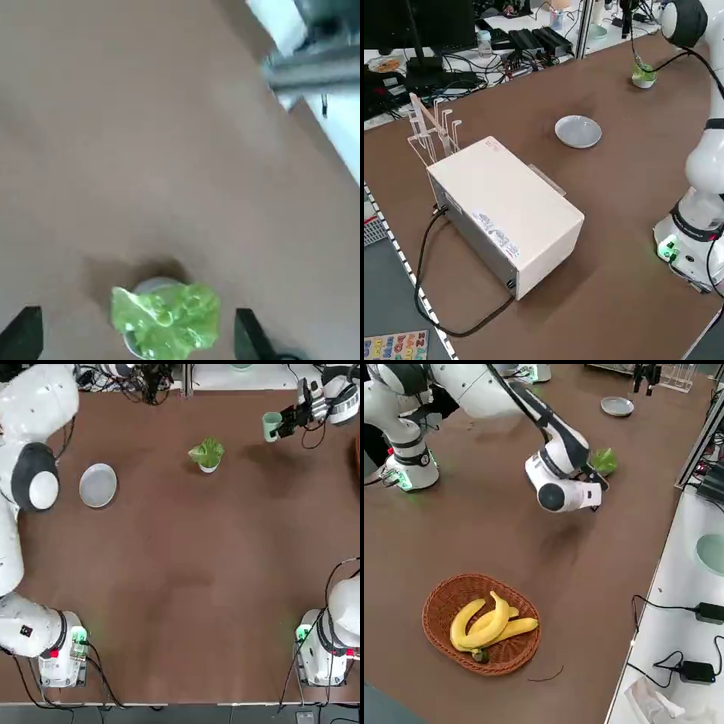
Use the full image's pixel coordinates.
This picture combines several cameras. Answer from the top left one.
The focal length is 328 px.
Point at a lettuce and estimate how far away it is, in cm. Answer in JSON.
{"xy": [165, 324], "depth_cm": 41.0}
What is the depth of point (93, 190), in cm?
40.4
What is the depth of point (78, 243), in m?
0.42
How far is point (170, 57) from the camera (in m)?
0.39
